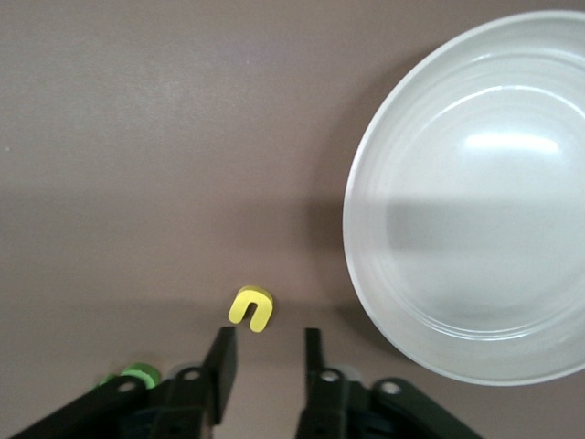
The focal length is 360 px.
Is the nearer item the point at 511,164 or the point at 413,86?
the point at 413,86

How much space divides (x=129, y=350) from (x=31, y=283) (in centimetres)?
7.1

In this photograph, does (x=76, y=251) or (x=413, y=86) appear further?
(x=76, y=251)

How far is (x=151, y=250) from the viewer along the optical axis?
210mm

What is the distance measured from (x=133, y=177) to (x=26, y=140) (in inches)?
2.48

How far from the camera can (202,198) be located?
0.205 meters

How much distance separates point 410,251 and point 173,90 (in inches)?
6.40

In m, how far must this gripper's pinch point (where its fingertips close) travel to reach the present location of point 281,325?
0.057

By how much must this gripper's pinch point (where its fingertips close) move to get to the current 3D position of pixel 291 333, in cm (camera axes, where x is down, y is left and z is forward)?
(1.1, -0.9, 5.7)

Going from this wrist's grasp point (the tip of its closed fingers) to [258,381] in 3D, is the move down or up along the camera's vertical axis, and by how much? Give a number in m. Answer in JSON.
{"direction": "down", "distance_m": 0.044}

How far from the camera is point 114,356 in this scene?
0.222 m

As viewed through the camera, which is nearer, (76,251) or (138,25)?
(138,25)

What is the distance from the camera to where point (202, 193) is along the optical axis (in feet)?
0.671

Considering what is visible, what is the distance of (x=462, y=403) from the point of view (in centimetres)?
23.3

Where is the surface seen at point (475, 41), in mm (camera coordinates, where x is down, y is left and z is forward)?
(-88, -89, 172)

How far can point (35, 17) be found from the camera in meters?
0.187

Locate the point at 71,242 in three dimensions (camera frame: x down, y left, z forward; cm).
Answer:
(1.3, 13.2, 20.8)

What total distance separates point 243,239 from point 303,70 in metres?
0.101

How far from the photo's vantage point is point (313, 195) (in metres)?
0.206

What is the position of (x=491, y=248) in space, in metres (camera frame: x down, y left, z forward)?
(0.016, -0.117, 0.209)

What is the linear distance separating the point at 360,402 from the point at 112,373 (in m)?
0.183

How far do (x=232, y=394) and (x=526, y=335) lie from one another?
7.40 inches

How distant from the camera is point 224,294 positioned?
0.708 feet

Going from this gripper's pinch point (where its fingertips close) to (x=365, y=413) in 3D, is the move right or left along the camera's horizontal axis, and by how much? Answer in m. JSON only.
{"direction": "right", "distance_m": 0.032}

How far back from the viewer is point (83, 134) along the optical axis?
0.198 metres
